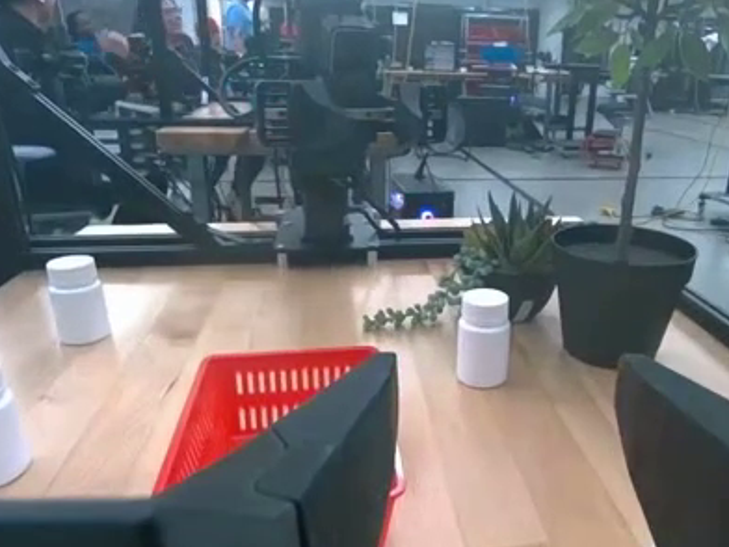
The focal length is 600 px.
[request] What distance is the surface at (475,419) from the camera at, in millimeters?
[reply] 421 mm
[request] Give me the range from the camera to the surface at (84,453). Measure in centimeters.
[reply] 40.4 cm
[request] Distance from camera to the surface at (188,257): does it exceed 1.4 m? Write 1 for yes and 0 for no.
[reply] 0
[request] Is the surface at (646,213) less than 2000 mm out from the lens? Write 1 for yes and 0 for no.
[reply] 0
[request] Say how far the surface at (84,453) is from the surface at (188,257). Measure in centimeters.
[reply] 37.3 cm
